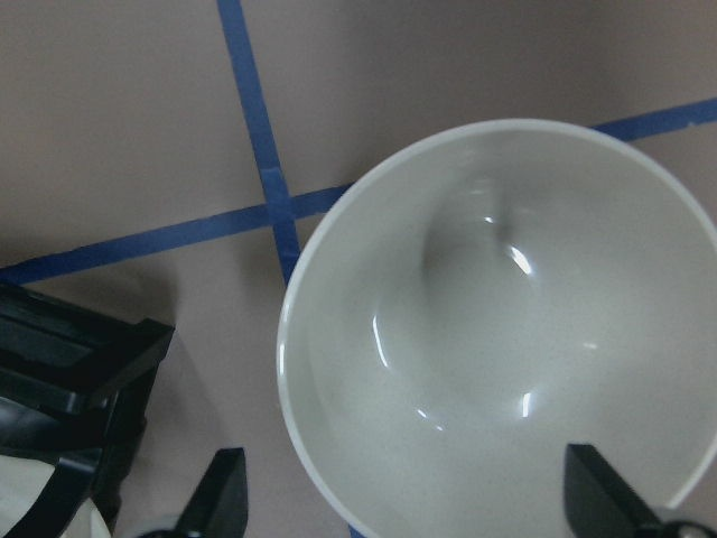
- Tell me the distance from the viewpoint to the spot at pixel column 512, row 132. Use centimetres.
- Somewhere near 16.3 cm.
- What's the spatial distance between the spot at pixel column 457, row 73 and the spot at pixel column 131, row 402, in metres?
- 0.197 m
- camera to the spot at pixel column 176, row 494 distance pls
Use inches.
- I'd estimate 9.6 in.
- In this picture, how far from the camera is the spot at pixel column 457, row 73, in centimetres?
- Roughly 21.8 cm.
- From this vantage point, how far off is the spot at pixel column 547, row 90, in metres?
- It's 0.220 m away.
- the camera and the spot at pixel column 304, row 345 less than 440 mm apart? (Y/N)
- Y.
